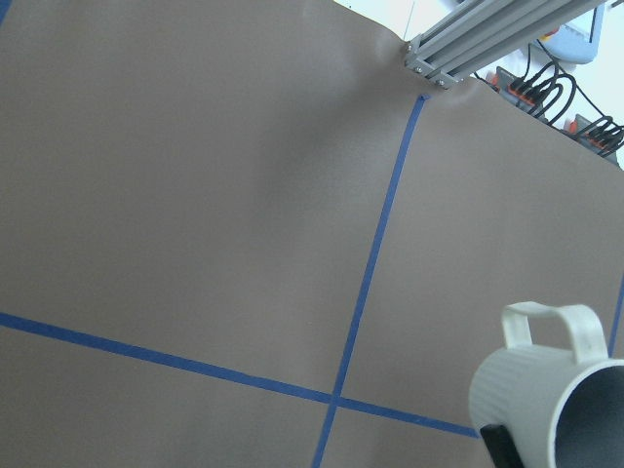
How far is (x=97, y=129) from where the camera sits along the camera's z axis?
39.7 centimetres

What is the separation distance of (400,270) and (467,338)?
123 mm

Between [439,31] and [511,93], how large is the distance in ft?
0.875

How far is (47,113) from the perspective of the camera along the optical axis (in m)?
0.383

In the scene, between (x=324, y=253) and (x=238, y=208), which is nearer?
(x=238, y=208)

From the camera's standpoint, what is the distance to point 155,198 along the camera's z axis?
1.354 feet

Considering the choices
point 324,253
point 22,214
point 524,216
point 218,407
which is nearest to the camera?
point 22,214

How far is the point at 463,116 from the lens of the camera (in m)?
0.547

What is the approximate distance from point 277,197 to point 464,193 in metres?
0.235

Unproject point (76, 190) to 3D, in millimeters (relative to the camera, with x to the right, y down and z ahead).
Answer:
(-202, -40, 389)

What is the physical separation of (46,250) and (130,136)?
0.121m

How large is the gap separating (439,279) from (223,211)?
0.260 metres

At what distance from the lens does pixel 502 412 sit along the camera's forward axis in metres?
0.259

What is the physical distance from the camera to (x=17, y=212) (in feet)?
1.221

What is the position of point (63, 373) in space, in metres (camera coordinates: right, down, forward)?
(-0.209, 0.115, 0.380)

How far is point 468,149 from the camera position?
548 millimetres

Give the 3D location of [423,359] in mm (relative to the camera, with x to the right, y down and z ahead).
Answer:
(126, 139, 513)

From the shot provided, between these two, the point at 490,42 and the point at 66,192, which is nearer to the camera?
the point at 66,192

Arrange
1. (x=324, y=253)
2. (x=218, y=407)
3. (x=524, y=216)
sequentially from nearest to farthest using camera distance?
(x=218, y=407) → (x=324, y=253) → (x=524, y=216)

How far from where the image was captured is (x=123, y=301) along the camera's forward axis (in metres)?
0.399

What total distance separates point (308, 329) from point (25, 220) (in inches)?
10.68

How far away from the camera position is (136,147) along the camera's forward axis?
409 millimetres

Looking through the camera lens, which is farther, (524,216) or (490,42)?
(524,216)
